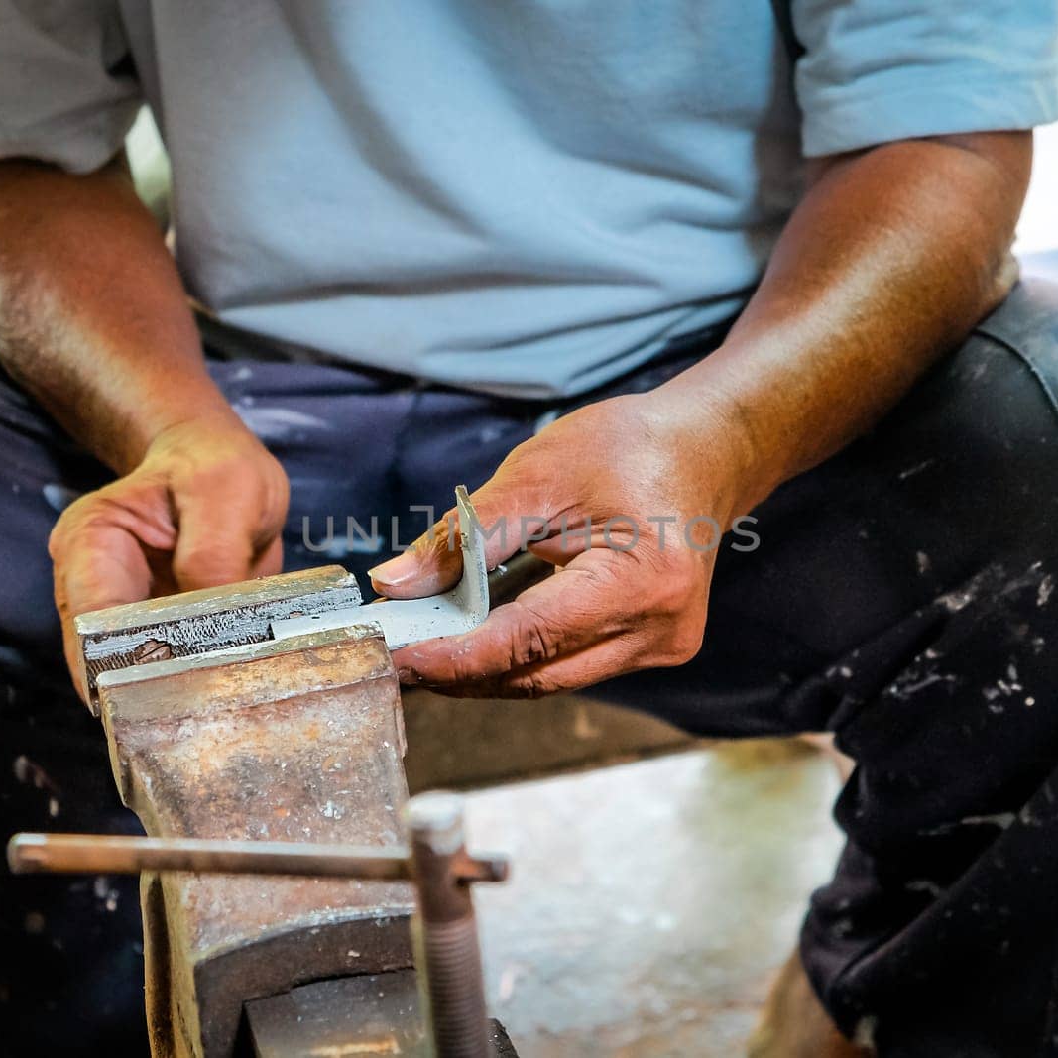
From the camera's viewpoint, the farther of the metal handle rod at (218, 859) and the surface at (229, 617) is the surface at (229, 617).
The camera is separated from the surface at (900, 745) by 111.1 centimeters.
The range from the camera to the surface at (901, 149) is 113.1 centimeters.
The distance between the camera and the surface at (592, 78) comes out to 115.0 centimeters.
